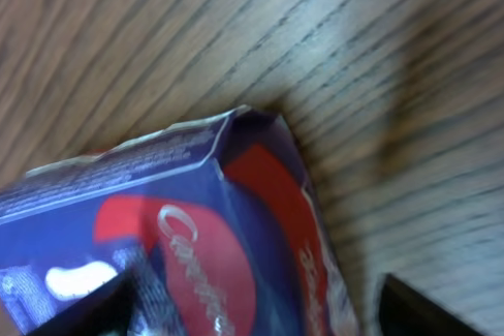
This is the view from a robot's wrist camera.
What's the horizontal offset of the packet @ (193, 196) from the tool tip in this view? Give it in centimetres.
About 1.4cm to the left, I think.

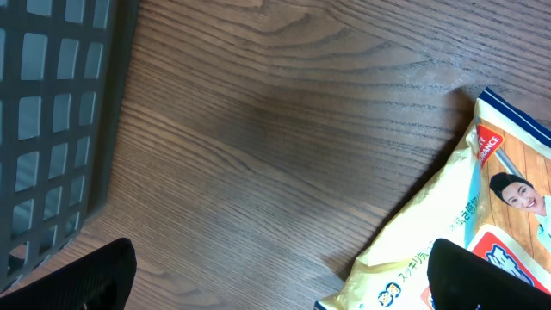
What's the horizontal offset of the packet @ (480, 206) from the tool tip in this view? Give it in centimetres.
About 13.9cm to the right, I think.

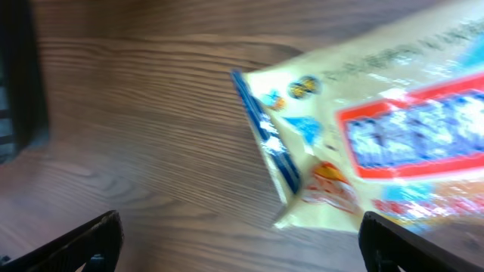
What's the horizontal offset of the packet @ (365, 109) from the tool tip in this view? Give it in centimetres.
About 6.9cm to the right, I think.

